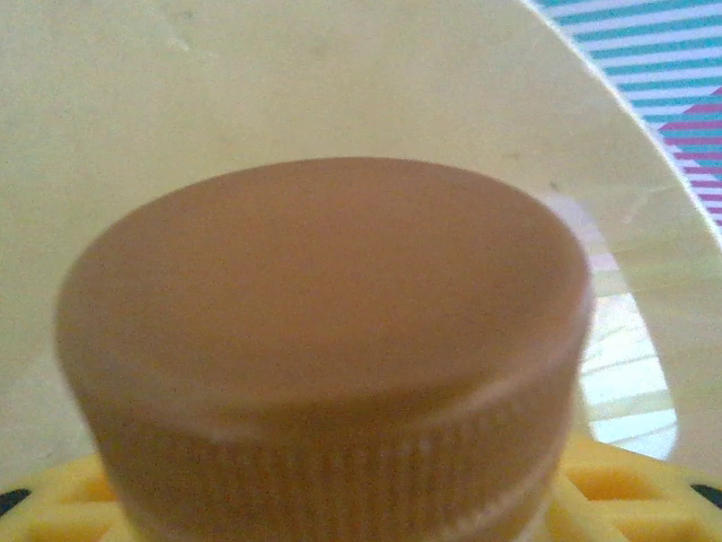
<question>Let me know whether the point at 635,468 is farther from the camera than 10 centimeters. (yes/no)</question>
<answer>no</answer>
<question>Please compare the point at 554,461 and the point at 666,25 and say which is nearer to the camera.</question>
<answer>point at 554,461</answer>
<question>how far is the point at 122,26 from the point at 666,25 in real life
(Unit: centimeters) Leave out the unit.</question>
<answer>21.6</answer>
